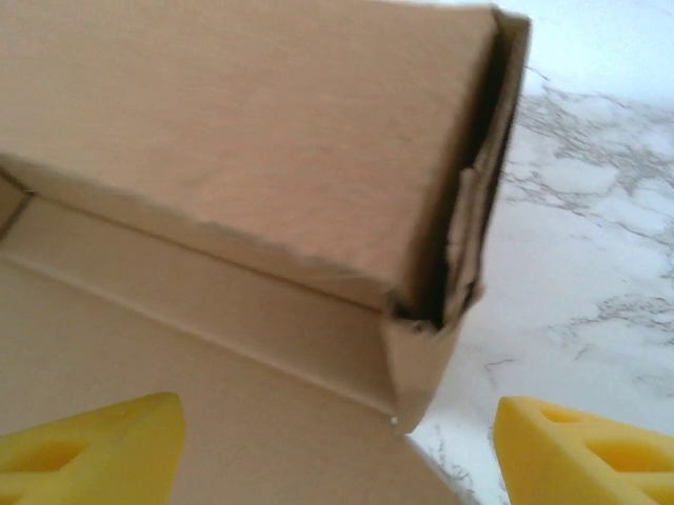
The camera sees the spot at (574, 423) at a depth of eight centimetres.
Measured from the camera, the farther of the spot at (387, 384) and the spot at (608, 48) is the spot at (608, 48).
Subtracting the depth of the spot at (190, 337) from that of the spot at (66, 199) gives four centimetres.
